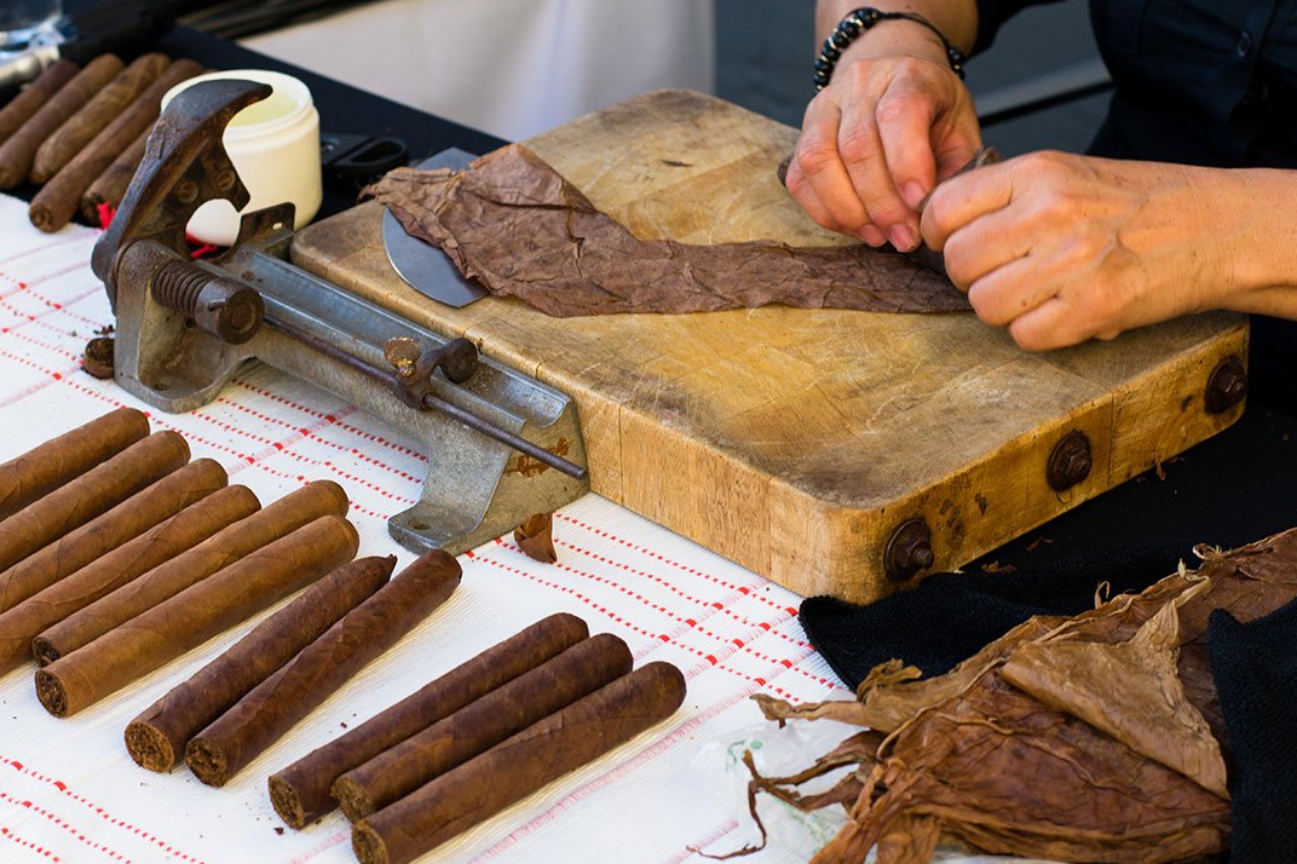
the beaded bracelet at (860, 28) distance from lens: 53 inches.
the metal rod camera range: 44 inches.
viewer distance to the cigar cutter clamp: 46 inches.
